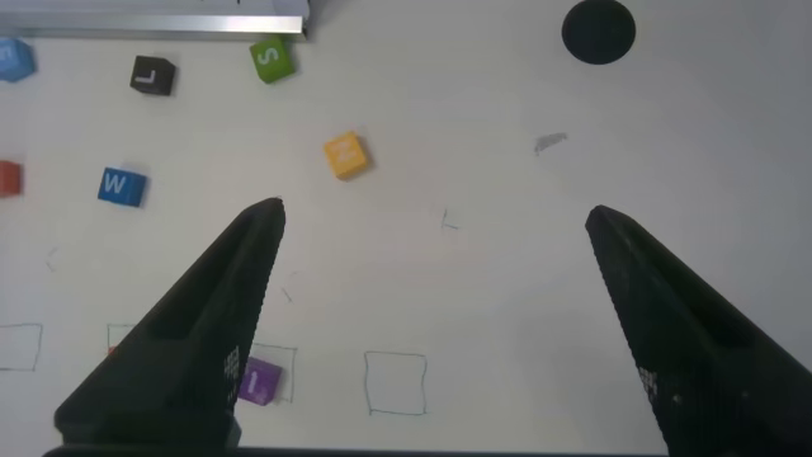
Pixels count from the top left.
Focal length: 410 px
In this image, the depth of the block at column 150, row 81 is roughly 0.362 metres.
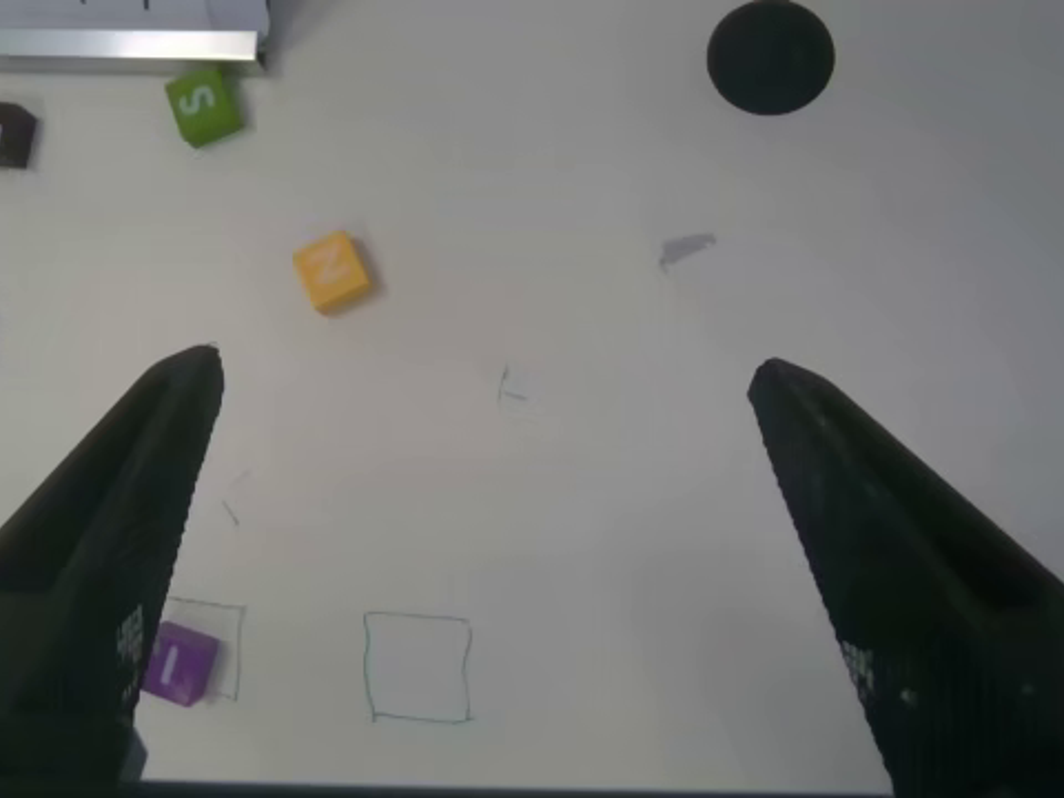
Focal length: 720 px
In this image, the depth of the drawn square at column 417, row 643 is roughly 0.335 metres.
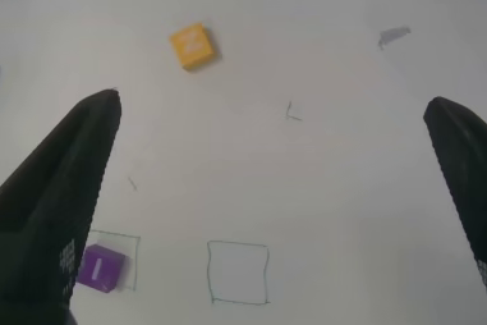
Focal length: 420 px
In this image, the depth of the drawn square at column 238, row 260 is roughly 0.339 metres.
